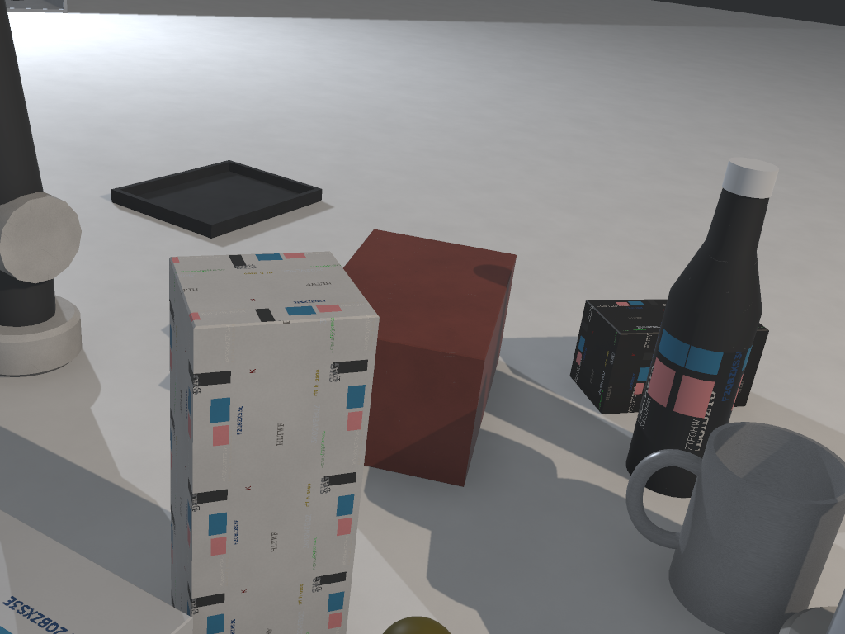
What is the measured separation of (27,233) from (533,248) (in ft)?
1.926

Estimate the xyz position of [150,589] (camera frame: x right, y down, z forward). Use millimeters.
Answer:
(-148, 148, 485)

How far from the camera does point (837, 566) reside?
1.877 feet

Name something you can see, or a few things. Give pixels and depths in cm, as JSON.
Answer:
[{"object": "box", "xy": [266, 439], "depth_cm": 36.8}, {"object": "bottle", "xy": [705, 331], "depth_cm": 56.8}]

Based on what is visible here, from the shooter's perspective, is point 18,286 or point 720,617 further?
point 18,286

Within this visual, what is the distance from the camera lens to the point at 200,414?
35.1cm

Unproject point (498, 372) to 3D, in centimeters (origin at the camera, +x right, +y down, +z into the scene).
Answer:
(6.4, 4.7, 75.6)

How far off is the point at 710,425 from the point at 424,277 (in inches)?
9.01

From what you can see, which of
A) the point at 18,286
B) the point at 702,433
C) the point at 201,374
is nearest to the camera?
the point at 201,374

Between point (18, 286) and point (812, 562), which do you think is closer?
point (812, 562)

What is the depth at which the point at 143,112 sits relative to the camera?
4.586 ft

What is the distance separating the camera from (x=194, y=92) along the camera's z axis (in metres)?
1.566

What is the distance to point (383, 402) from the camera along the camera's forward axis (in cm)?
58.8

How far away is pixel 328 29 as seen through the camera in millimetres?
2428

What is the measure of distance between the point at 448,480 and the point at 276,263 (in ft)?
0.846

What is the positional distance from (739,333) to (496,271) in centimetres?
20.0

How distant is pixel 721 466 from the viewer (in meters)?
0.485

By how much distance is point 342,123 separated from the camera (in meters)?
1.485
